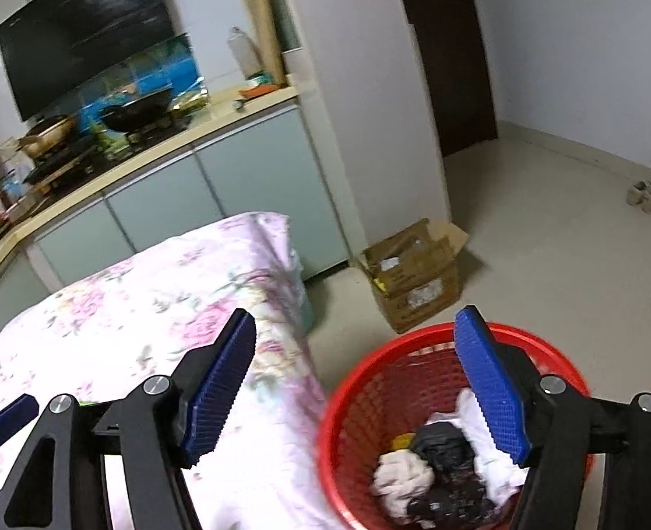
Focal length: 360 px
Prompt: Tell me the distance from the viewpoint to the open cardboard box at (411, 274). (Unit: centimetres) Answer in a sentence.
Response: The camera's distance to the open cardboard box at (411, 274) comes out to 104 cm.

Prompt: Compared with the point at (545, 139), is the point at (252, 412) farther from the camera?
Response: Nope.

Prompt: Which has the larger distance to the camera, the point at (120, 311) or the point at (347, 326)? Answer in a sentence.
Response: For the point at (120, 311) versus the point at (347, 326), the deeper object is the point at (347, 326).

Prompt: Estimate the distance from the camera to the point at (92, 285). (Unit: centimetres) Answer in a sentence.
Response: Looking through the camera, the point at (92, 285) is about 54 cm away.

